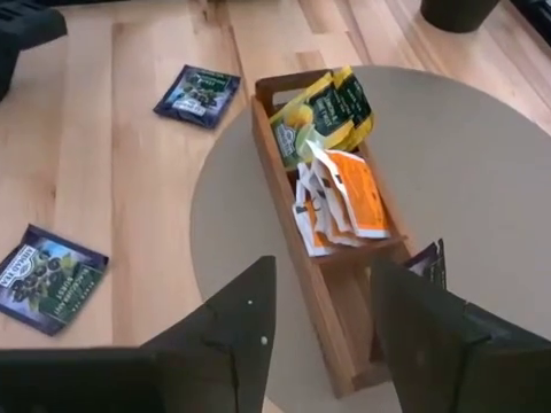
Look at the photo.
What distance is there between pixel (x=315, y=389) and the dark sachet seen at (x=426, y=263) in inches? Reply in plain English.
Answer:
A string stretched from pixel (x=315, y=389) to the dark sachet seen at (x=426, y=263) would measure 4.6 inches.
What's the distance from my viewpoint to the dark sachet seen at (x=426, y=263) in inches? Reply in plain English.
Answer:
The dark sachet seen at (x=426, y=263) is at a depth of 8.4 inches.
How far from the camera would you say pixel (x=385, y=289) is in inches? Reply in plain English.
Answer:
The distance between the lens and pixel (x=385, y=289) is 3.6 inches.
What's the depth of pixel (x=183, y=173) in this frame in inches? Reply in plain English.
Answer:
Seen from the camera, pixel (x=183, y=173) lies at a depth of 13.4 inches.
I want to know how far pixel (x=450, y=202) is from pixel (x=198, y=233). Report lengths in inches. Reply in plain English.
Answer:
The segment joining pixel (x=450, y=202) and pixel (x=198, y=233) has a length of 8.8 inches.
